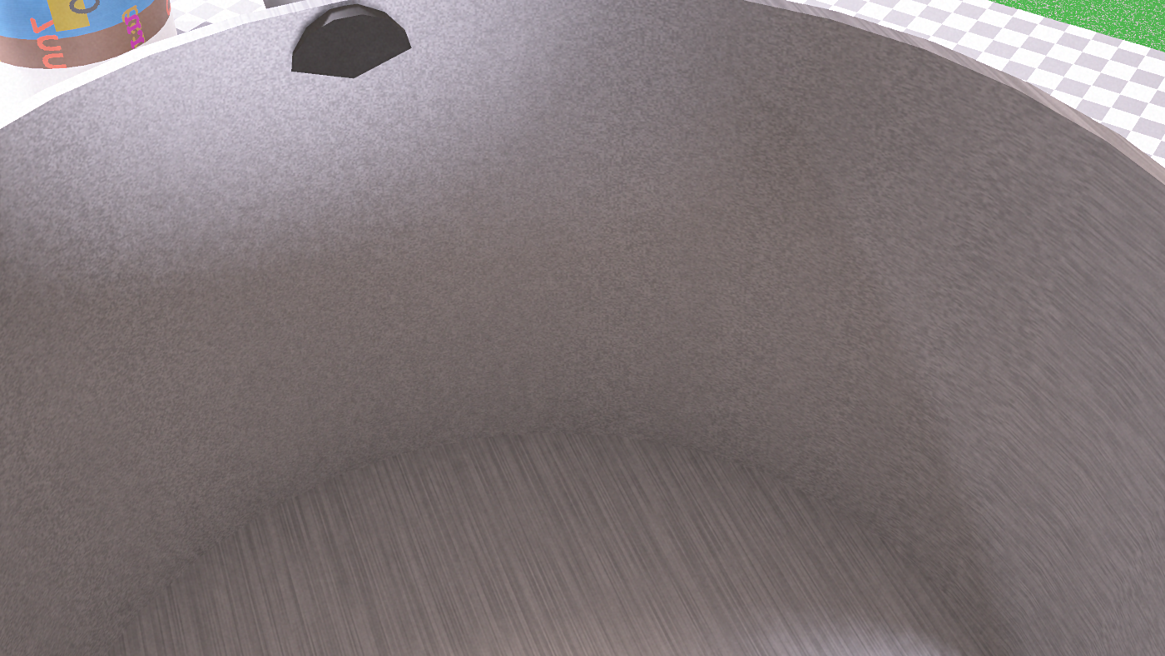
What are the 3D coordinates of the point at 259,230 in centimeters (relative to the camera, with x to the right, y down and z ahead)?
(-5.9, -1.8, 25.1)

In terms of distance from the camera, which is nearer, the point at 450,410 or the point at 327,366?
the point at 327,366

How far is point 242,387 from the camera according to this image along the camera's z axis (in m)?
0.269

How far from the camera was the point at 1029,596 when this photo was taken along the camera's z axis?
0.252 metres

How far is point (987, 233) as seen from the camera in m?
0.229

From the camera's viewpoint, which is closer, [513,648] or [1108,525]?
[1108,525]

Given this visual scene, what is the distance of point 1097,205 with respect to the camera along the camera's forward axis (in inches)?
8.18

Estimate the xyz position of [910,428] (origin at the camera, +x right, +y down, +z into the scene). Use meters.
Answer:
(0.064, 0.019, 0.265)

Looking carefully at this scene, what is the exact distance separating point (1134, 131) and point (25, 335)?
31.8 centimetres

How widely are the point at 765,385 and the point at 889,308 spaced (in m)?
0.039

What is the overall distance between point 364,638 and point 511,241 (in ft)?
0.274

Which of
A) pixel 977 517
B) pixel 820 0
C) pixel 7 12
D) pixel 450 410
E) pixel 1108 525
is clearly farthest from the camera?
pixel 820 0

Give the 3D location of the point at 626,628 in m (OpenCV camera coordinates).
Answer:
(0.009, 0.059, 0.271)

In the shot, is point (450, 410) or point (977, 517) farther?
point (450, 410)

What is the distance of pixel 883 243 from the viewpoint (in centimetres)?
24.7

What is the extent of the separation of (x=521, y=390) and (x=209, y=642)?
83mm

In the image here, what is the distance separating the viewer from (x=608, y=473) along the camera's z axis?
301 mm

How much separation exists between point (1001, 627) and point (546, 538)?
3.64 inches

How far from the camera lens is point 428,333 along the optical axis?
0.933 ft

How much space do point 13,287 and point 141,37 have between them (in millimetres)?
210

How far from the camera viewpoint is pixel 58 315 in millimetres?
227

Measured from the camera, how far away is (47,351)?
8.96 inches

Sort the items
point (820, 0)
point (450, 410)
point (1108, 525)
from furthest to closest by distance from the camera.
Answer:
point (820, 0) > point (450, 410) > point (1108, 525)
